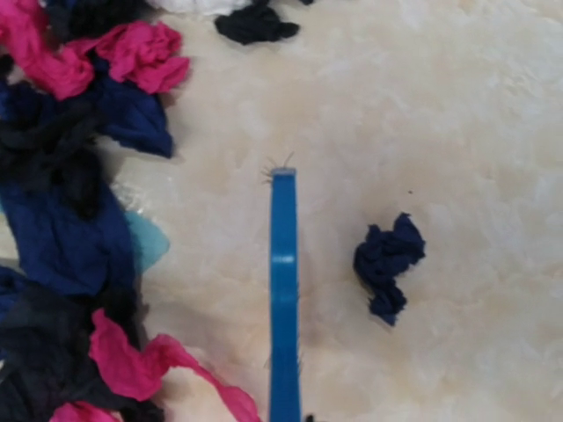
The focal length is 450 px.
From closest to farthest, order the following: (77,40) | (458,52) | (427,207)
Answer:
(77,40) < (427,207) < (458,52)

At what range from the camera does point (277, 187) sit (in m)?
0.15

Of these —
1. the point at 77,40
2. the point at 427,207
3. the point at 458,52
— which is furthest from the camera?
the point at 458,52

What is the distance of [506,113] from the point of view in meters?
0.28

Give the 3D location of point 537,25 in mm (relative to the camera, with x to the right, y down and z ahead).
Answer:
(204, -146, 307)

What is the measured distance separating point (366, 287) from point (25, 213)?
19.0 centimetres

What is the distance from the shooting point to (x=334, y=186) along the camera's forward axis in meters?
0.26

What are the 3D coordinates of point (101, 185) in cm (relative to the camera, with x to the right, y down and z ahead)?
(-9.4, -1.4, 23.2)

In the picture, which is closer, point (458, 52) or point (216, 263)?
point (216, 263)

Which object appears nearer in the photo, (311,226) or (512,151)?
(311,226)

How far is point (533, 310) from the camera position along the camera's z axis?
0.851 ft

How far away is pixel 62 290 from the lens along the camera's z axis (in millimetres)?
214

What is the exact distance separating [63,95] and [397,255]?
0.20 meters

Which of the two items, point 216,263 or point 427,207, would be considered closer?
point 216,263

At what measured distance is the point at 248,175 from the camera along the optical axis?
25.4cm

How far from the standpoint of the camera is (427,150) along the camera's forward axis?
27.1 centimetres

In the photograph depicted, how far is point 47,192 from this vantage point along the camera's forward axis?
0.726 ft

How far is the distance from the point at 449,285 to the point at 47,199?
0.23 metres

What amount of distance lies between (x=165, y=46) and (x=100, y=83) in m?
0.04

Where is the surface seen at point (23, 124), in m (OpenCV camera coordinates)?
(-0.137, -0.047, 0.221)

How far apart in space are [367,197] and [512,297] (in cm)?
11.3

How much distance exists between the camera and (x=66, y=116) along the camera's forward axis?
213 millimetres

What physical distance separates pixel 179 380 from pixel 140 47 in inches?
7.22
